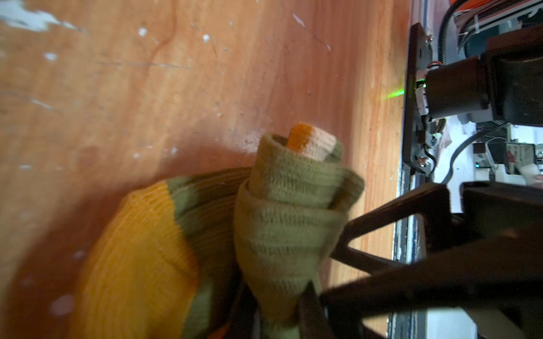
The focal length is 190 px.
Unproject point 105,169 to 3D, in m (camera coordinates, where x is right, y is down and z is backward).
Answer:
(-0.062, 0.002, -0.070)

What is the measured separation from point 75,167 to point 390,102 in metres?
0.260

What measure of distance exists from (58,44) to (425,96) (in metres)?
0.323

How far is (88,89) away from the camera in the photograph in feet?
0.221

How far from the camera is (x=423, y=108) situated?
0.799ft

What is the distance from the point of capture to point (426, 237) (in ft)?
0.372

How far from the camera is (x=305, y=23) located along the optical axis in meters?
0.136

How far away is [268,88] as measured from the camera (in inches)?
4.52

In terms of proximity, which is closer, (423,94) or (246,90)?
(246,90)

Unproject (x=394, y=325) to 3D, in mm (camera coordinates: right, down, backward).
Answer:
(138, 176, -220)

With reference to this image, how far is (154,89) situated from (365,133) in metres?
0.171

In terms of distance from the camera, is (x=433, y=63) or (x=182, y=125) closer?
(x=182, y=125)

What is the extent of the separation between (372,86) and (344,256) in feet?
0.513

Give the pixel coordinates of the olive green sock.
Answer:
(287, 211)

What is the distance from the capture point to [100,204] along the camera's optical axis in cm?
6.9

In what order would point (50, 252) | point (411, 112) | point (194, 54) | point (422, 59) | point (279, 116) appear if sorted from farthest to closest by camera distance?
1. point (422, 59)
2. point (411, 112)
3. point (279, 116)
4. point (194, 54)
5. point (50, 252)

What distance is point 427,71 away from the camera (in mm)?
248

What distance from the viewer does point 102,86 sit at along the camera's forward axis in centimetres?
7.0
